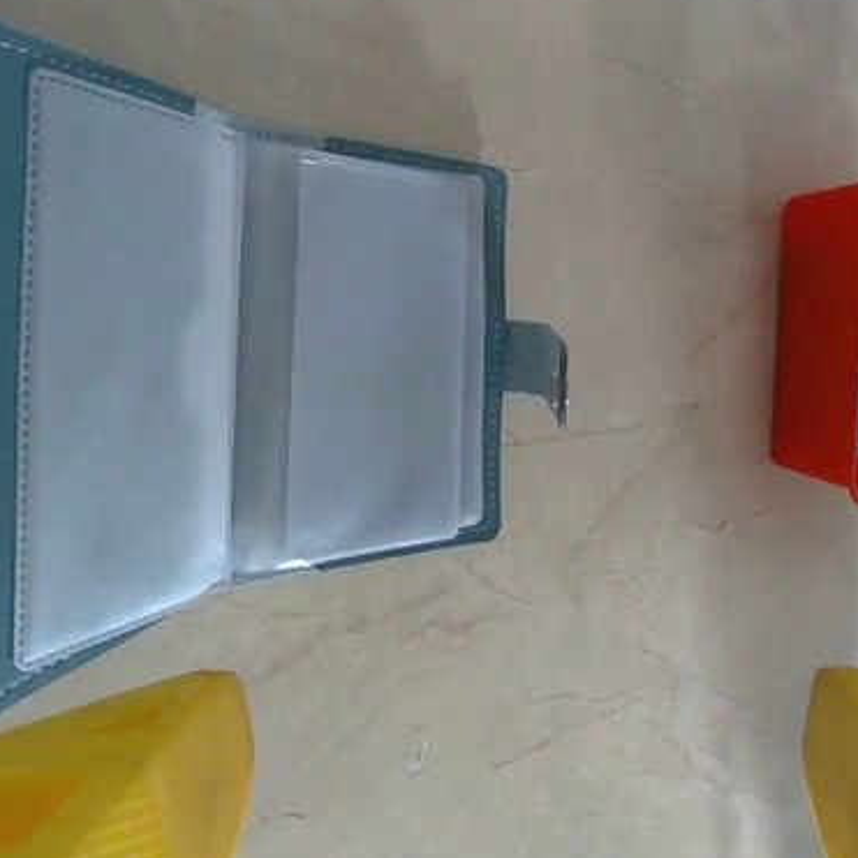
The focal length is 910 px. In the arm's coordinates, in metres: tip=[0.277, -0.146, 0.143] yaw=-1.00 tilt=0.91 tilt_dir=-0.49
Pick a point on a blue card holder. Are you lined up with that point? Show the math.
Blue card holder: pixel (225, 343)
Going straight down, the gripper lands at: (114, 563)
Gap right in the image ≈ 0.031 m
Gap up in the image ≈ 0.037 m
Image right, in the arm's axes = (cos(yaw), sin(yaw)) = (cos(-1.00), sin(-1.00)) = (0.540, -0.841)
Image up, in the arm's axes = (-sin(yaw), cos(yaw)) = (0.841, 0.540)
Move = gap right * image right + gap up * image up = 0.031 * (0.540, -0.841) + 0.037 * (0.841, 0.540) = (0.048, -0.006) m
New position = tip + move = (0.277, -0.146) + (0.048, -0.006) = (0.325, -0.152) m
Distance to move = sqrt(0.048^2 + (-0.006)^2) = 0.048 m
Lined up (within 0.02 m)? 0.048 >= 0.02, so no
